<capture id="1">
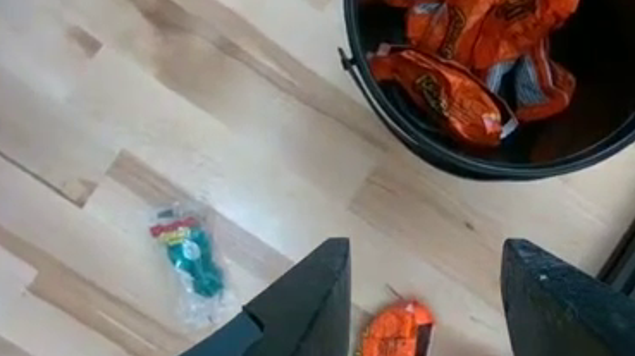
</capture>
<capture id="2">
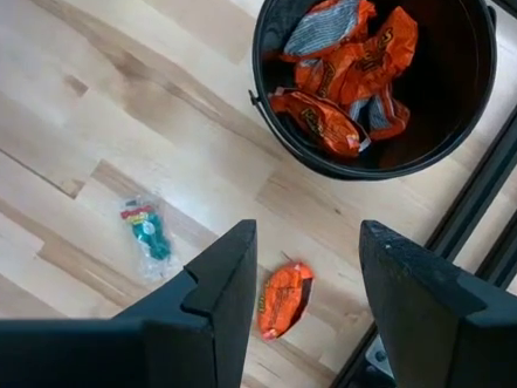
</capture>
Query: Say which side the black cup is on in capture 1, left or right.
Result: right
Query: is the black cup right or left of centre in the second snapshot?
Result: right
